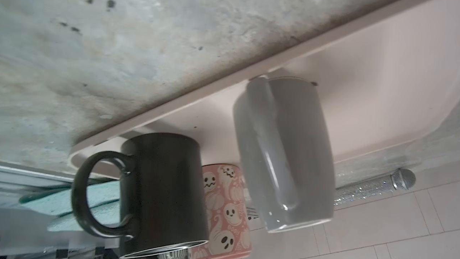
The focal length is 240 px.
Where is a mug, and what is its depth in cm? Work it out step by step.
Pixel: (157, 161)
Edge pixels: (131, 138), (144, 256)
Size in the image = √((144 − 131)² + (256 − 138)²) = 119 px
Physical size ≈ 9.9 cm
Depth = focal length × physical size / size in the image = 240 × 9.9 / 119 = 20.0 cm
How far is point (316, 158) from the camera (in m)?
0.177
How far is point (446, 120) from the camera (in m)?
0.359
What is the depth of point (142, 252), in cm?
19.3
